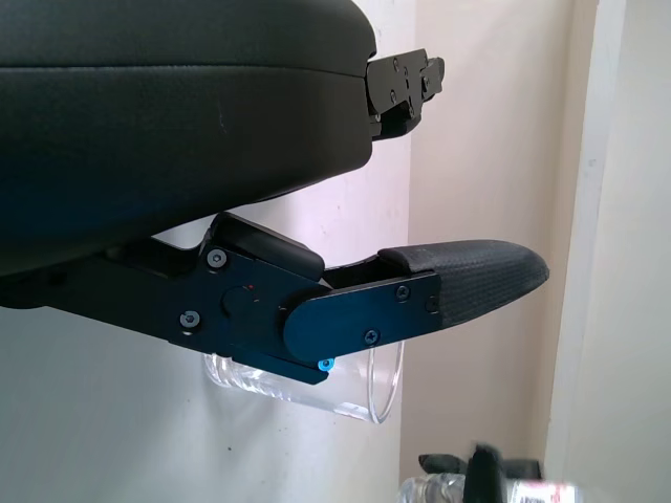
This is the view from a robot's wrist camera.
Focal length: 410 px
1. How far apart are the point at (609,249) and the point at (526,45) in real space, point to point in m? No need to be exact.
0.16 meters
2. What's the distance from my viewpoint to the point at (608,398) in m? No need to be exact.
0.33 meters
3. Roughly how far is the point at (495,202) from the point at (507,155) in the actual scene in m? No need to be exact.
0.04 meters
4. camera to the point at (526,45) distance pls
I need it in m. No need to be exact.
0.29 meters
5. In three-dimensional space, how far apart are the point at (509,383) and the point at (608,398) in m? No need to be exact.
0.08 meters
